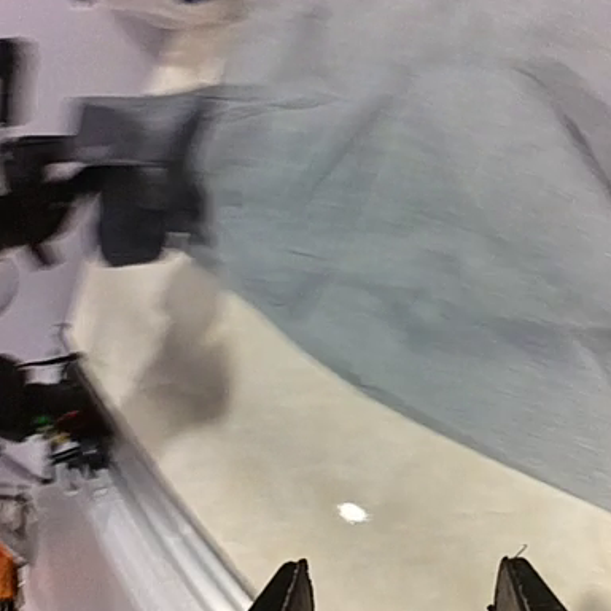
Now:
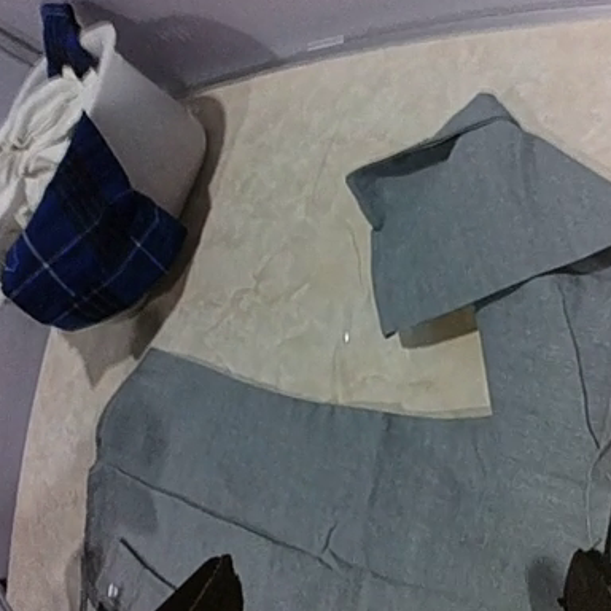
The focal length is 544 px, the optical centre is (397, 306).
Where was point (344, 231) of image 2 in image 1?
out of view
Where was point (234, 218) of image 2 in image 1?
out of view
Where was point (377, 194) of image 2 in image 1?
out of view
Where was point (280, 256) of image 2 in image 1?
out of view
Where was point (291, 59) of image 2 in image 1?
out of view
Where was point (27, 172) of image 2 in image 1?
out of view
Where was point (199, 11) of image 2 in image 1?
out of view
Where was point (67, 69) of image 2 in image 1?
out of view
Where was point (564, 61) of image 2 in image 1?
out of view
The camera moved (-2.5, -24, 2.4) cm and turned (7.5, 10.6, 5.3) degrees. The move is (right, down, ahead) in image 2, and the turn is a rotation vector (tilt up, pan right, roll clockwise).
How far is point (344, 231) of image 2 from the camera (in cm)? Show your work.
Same point in image 1: out of view, so can't triangulate
Depth: about 37.0 cm
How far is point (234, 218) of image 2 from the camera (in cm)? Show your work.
Same point in image 1: out of view, so can't triangulate
Depth: about 44.2 cm
